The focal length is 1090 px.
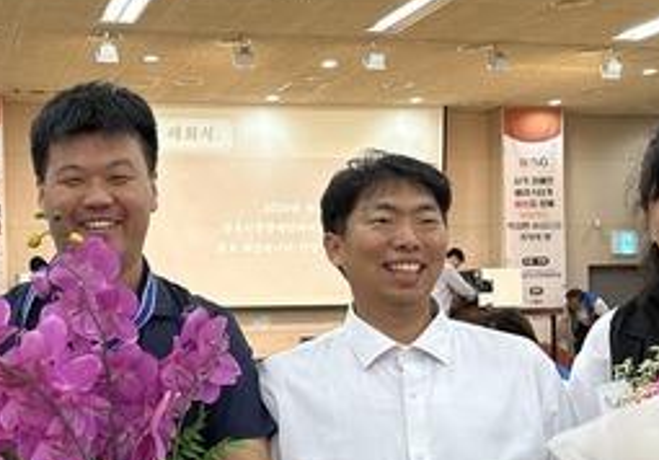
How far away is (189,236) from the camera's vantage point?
569 inches

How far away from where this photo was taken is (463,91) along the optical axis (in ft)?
48.0

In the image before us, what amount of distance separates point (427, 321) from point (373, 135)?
45.0ft

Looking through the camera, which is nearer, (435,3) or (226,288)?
(435,3)

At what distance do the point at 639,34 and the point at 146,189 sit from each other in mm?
10482

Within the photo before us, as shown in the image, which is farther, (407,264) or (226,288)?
(226,288)

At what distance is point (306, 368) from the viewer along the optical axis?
191 centimetres

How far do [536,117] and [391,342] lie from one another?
48.6 ft

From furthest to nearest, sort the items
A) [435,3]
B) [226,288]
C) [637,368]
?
[226,288]
[435,3]
[637,368]

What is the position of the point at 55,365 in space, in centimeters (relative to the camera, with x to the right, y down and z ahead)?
(-30, 15, 114)

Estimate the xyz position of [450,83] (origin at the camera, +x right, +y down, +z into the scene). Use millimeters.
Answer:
(1458, -1782, 13983)

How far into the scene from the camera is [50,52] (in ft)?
36.1

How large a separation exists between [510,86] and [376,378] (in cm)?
1286

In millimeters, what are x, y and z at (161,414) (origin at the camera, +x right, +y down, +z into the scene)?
(-190, 210, 1211)

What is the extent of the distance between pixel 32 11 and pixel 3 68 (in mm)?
2708

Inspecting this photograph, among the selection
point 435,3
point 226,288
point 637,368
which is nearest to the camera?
point 637,368

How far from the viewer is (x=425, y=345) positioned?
1.91 m

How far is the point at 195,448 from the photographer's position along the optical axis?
1.36 m

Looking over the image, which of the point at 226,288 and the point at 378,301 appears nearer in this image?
the point at 378,301

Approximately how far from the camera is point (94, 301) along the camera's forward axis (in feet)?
4.02

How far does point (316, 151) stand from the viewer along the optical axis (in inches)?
601

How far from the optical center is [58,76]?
1229cm

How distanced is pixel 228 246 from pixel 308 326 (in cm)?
164
